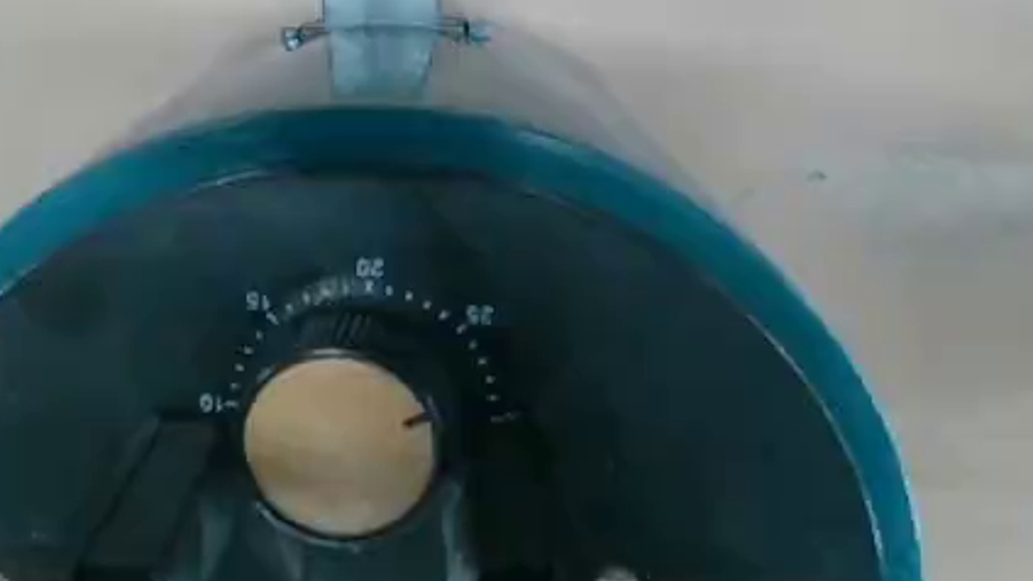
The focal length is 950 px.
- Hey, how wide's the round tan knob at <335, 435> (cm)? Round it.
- approx. 3 centimetres
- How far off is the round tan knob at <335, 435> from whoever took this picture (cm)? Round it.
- approx. 15 centimetres
